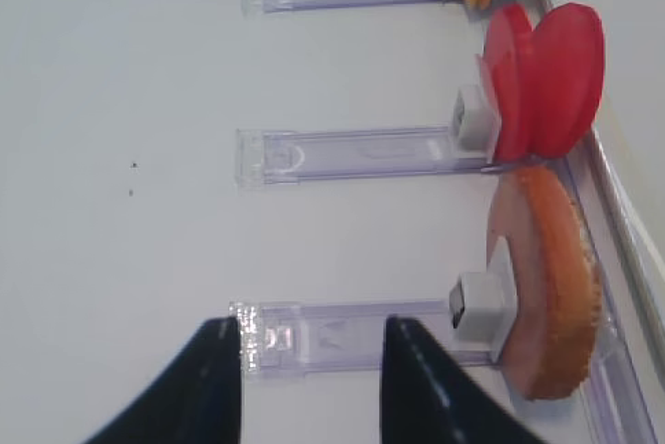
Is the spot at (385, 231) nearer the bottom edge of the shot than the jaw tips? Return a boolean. false
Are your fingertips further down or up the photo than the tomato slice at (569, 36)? down
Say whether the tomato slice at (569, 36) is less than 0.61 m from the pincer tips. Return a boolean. true
